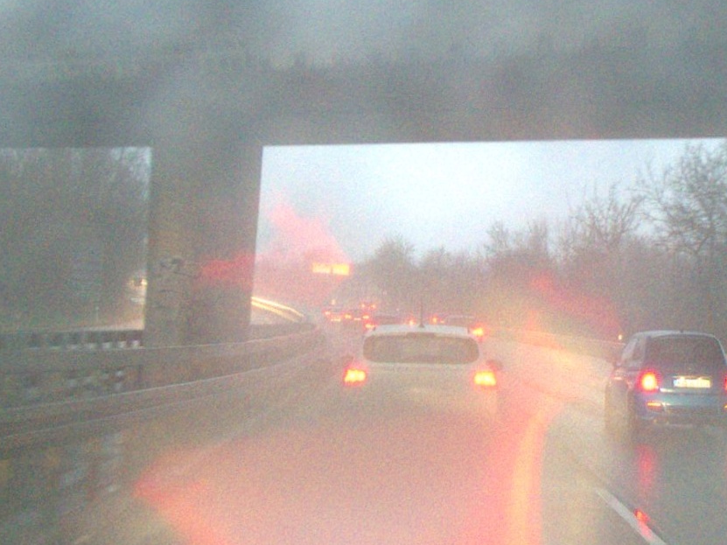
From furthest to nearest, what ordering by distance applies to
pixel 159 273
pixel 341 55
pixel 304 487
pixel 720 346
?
pixel 159 273 > pixel 341 55 > pixel 720 346 > pixel 304 487

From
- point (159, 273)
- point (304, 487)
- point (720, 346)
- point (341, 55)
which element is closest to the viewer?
point (304, 487)

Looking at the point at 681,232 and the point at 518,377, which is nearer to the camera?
the point at 518,377

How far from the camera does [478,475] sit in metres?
13.5

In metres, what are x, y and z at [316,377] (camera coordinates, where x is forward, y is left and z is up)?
(13.68, 0.45, -0.97)

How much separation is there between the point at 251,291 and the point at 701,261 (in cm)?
1180

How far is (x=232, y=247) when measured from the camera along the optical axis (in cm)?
2847

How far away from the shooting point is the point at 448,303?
44.9ft

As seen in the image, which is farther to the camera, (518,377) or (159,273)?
(159,273)

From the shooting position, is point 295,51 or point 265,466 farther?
point 295,51

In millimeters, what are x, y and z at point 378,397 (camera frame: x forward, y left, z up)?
(13630, -148, -1147)

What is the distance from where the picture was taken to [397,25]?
19563 mm

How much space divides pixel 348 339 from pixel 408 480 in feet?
4.66

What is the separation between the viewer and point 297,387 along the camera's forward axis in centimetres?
1372

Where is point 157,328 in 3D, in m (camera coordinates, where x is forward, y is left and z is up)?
(23.56, 3.36, -0.88)

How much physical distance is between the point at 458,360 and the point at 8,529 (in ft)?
17.2

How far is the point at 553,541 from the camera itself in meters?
13.3

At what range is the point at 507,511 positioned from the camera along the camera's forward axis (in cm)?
1345

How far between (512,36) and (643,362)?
14.9 ft

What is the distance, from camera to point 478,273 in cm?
1369

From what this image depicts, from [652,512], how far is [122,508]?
30.9ft

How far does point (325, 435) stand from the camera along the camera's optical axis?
537 inches

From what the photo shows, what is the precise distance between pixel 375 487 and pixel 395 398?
84 centimetres
